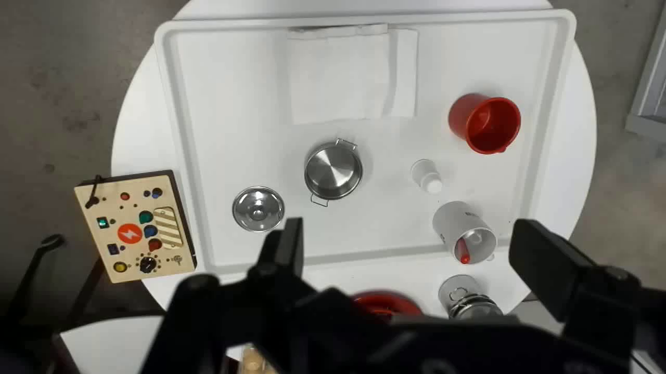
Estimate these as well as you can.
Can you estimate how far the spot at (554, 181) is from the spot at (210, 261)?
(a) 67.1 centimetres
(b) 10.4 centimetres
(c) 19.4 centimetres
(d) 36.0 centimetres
a
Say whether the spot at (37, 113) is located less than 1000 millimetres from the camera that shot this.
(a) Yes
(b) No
b
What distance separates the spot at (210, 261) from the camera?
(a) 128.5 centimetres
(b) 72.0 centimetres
b
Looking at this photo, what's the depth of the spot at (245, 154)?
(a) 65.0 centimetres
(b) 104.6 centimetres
a
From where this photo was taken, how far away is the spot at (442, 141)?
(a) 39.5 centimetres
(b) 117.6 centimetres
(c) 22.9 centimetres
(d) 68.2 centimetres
d
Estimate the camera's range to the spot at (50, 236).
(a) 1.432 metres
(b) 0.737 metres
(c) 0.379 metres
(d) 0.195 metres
a
